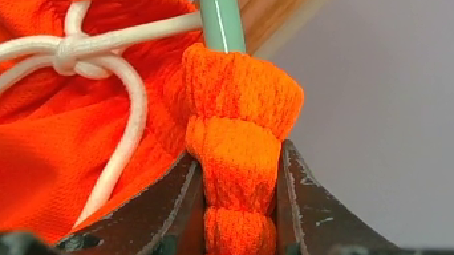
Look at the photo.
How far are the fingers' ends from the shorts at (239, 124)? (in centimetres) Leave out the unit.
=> 2.3
